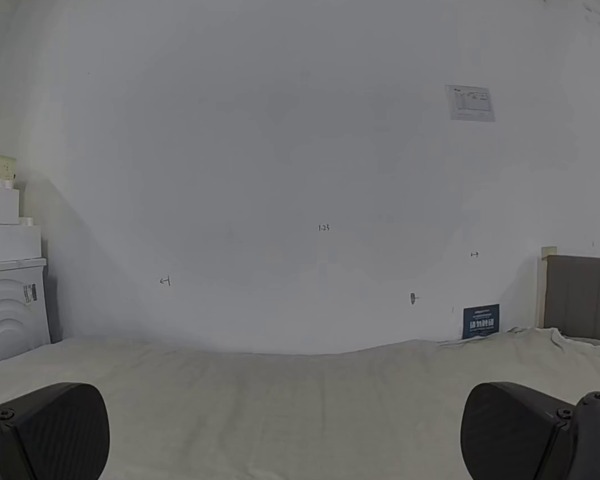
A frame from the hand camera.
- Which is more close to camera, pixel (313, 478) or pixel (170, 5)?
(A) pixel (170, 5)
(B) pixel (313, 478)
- B
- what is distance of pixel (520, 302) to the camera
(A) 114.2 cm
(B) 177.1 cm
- A
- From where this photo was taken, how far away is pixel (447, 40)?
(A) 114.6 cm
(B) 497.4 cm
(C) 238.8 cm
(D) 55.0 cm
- A
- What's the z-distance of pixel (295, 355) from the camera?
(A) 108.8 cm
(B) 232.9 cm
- A
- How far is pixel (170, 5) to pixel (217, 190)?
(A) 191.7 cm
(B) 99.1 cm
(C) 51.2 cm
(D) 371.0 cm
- B
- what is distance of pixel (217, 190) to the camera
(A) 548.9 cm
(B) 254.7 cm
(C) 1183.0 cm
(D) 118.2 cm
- D
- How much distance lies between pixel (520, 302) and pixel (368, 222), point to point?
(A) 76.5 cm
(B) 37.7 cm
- A
